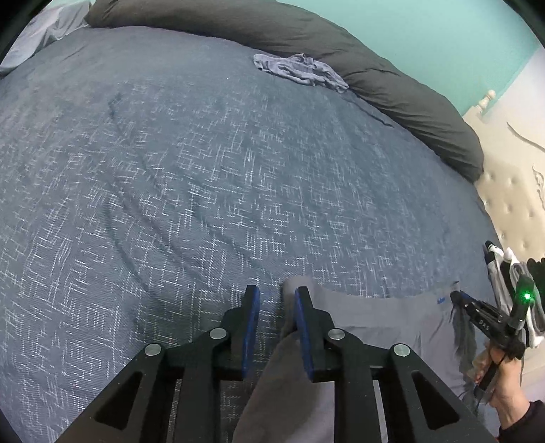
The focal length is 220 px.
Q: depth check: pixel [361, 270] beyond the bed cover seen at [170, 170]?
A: Yep.
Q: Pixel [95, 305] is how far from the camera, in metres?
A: About 0.095 m.
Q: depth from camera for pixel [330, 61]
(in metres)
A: About 0.508 m.
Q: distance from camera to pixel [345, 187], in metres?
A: About 0.266 m.
